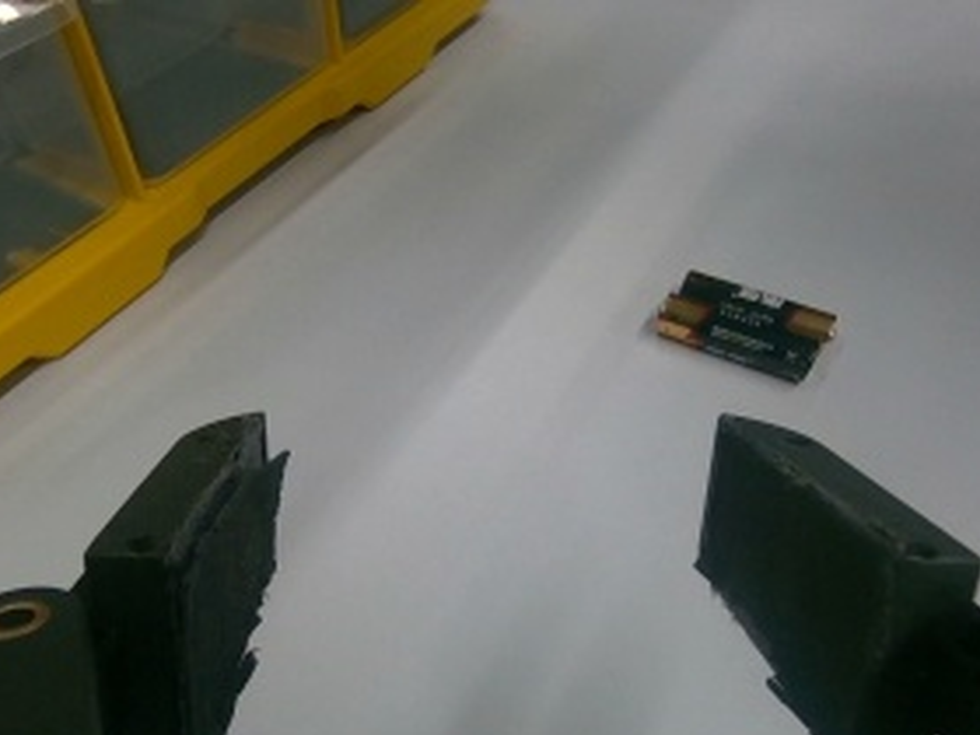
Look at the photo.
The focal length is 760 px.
the battery @ [740, 323] long side: 4.9 centimetres
sensor-to-battery @ [740, 323] distance: 24.8 centimetres
